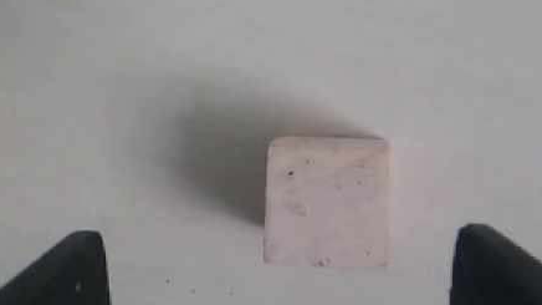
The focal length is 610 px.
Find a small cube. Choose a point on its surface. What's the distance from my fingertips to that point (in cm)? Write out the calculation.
Where the fingertips would meet: at (280, 275), depth ≈ 12.0 cm
Small cube: at (328, 220), depth ≈ 19.5 cm
Ahead = object depth - fingertip depth = 19.5 - 12.0 = 7.5 cm
Right of the fingertips ≈ 1.6 cm
Down from the fingertips ≈ 0.4 cm
Distance = √(ahead² + right² + down²) = √(7.5² + 1.6² + 0.4²) = 7.7 cm
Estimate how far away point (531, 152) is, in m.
0.222
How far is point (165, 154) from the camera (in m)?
0.245
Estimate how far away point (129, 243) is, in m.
0.248
